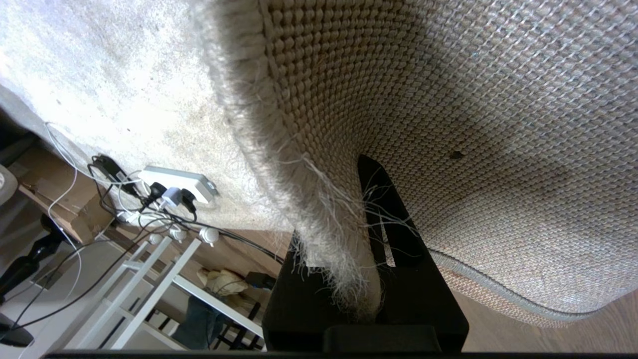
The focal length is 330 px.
What's the depth to the point at [61, 181]? Answer: It's about 101.5 centimetres away.
Looking at this photo, what's the depth of the point at [21, 180]? Answer: The depth is 99.5 centimetres.
Nearer to camera: the point at [112, 68], or the point at [163, 169]? Answer: The point at [112, 68].
What's the z-distance of the point at [82, 19] from the camera? Answer: That's 41.1 centimetres.
How much distance separates the camera from the point at [63, 29]? Answer: Close to 44.8 centimetres.
How far do you reckon the point at [163, 169] is from the point at [21, 180]? Answer: About 65.9 centimetres.
The point at [162, 167] closer than 28 centimetres to the lens? Answer: No.
Length of the straight line joining the point at [162, 167] and the point at [63, 29]? Answer: roughly 31.0 centimetres
